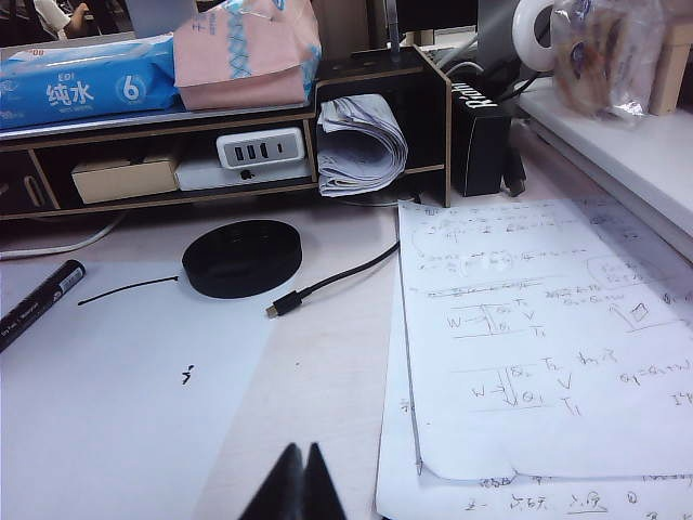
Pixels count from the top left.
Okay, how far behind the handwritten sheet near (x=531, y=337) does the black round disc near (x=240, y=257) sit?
12 centimeters.
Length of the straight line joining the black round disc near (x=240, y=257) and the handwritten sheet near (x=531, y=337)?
25 centimeters.
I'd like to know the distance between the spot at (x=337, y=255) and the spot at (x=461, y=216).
13 centimeters.
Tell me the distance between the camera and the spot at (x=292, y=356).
32 centimeters.
